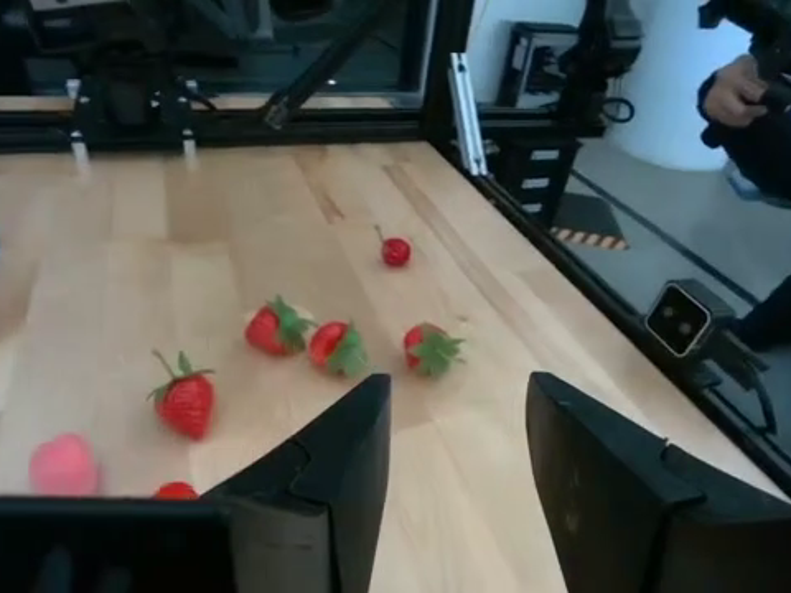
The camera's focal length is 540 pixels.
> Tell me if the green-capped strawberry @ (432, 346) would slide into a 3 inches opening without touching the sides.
Yes.
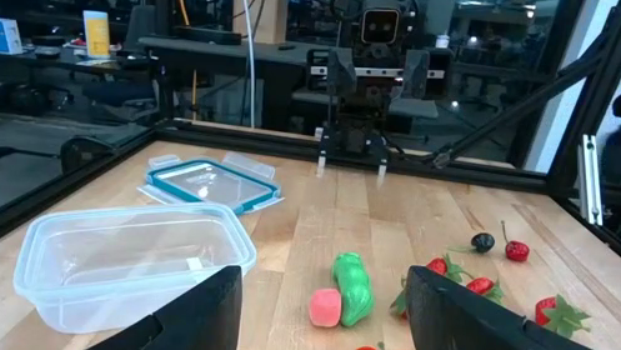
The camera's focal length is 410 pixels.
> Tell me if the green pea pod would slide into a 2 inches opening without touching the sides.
Yes.
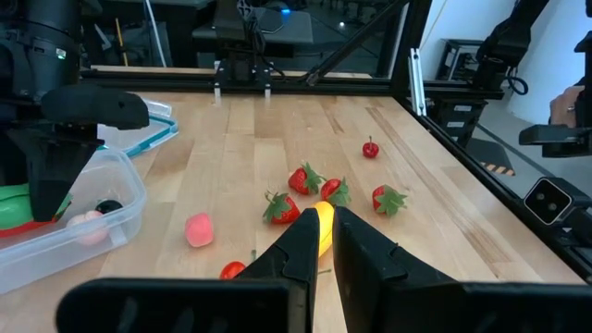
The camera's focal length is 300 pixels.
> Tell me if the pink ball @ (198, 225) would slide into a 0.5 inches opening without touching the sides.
No.
